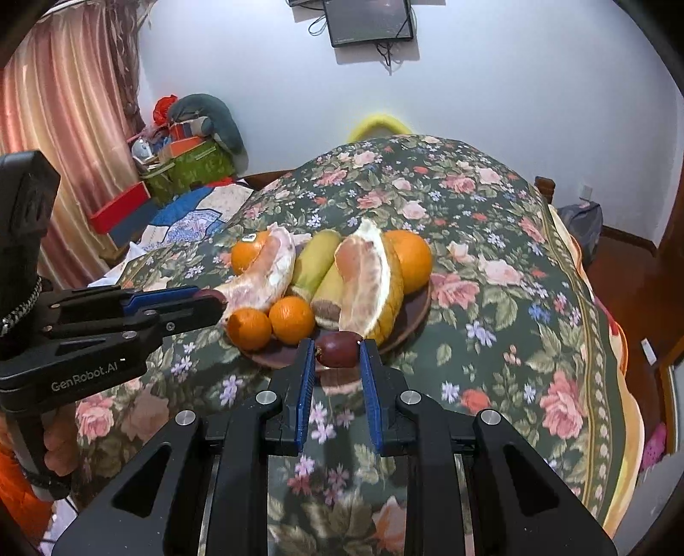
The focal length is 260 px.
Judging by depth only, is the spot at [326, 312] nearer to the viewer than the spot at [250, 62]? yes
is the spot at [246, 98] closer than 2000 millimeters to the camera yes
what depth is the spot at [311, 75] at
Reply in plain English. Around 1074 millimeters.
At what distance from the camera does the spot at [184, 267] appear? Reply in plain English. The camera is 319 millimeters from the spot at [184, 267].
